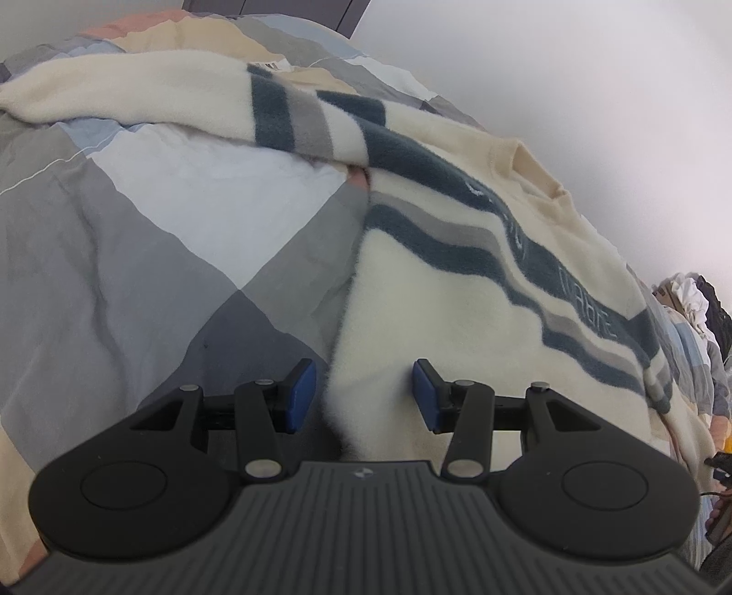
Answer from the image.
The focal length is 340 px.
### Which has the larger depth value, point (577, 81) or the bed at (137, 238)?
point (577, 81)

### Checking: how far is point (602, 315) from my camera right now? (in inches) Just the number.
16.3

### Pick the farther one: point (429, 205) or point (511, 79).
point (511, 79)

### How far do you reckon the bed at (137, 238) is from point (488, 417)? (in inches) Just the number.
8.9

### Point (573, 67) vs point (560, 443): is the first one farther from the camera?
Yes

### camera to point (488, 417) distance pls
(in inches) Just the number.
3.2

